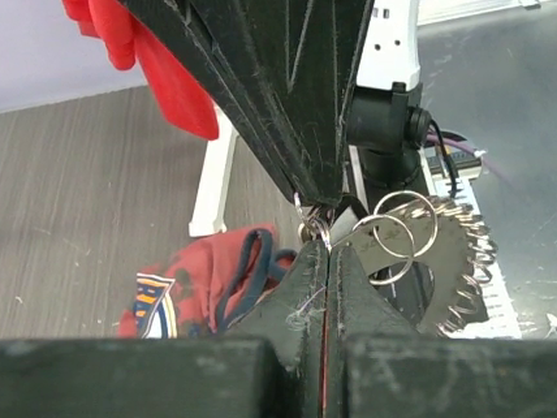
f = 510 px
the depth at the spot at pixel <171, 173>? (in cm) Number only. 66.9
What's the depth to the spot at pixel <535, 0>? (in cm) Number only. 68.9
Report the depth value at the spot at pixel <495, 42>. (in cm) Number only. 66.7
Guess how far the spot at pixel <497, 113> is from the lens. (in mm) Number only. 599
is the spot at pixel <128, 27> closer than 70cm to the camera Yes
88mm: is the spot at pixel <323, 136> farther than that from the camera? Yes
